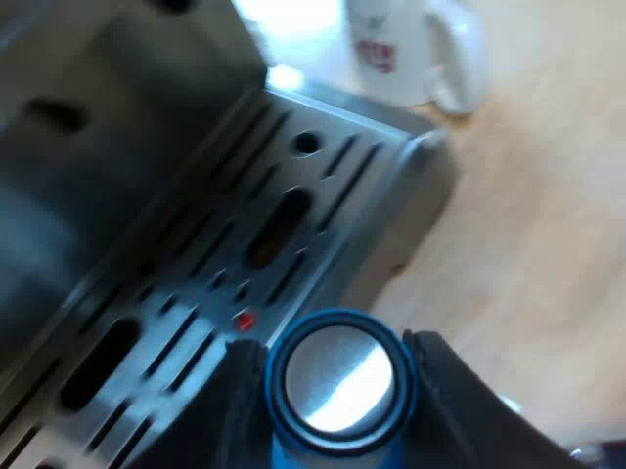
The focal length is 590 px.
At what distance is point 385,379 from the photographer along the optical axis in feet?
0.32

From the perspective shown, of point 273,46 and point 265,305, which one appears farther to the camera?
point 273,46

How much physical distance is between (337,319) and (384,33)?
304 millimetres

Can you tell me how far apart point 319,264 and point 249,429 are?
211 millimetres

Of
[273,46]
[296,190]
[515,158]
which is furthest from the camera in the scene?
[273,46]

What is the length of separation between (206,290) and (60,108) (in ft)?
0.40

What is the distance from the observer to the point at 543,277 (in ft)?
1.09

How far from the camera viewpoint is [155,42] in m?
0.29

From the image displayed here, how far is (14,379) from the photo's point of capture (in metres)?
0.30

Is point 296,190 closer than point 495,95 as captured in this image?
Yes

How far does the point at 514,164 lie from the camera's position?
376mm

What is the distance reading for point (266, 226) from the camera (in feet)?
1.05

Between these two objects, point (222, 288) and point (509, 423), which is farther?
point (222, 288)

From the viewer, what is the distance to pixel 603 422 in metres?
0.29

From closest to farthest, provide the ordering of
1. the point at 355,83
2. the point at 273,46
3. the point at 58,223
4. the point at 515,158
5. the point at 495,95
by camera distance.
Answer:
the point at 58,223
the point at 515,158
the point at 495,95
the point at 355,83
the point at 273,46

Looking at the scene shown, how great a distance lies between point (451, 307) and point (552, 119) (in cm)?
15.0

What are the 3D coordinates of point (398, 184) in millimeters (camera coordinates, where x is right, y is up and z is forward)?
(42, 35, 318)

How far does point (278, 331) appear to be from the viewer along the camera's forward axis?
0.28 metres

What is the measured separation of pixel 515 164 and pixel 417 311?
0.12 meters

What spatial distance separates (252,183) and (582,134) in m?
0.21

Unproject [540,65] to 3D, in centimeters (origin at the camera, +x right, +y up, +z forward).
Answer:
(15.2, 12.7, 41.4)

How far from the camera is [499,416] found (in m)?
0.08

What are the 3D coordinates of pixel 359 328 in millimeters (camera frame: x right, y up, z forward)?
(7, -14, 101)
